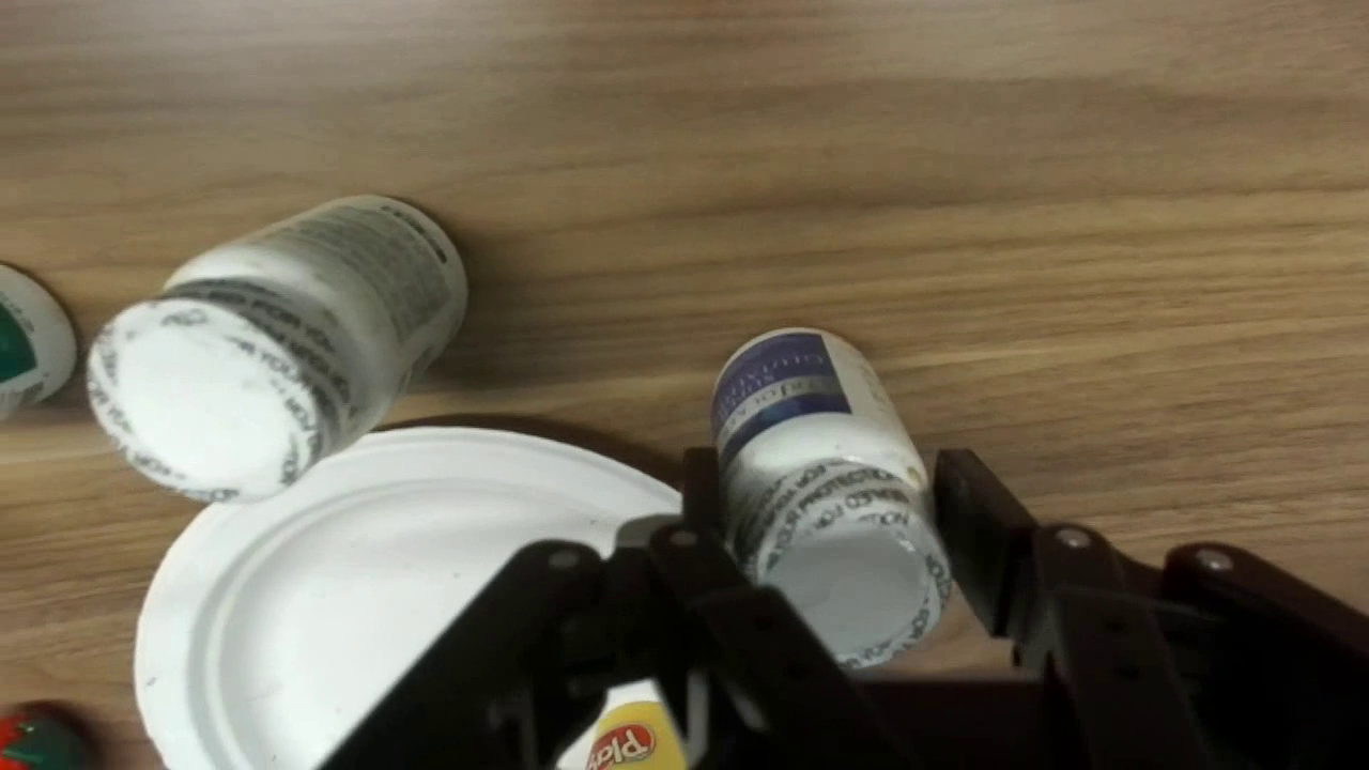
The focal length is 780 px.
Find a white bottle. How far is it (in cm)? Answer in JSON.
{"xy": [249, 370], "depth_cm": 13.2}
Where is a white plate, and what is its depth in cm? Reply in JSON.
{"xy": [316, 581], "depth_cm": 24.8}
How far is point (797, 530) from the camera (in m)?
0.141
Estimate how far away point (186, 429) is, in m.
0.136
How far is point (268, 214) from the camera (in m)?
0.206
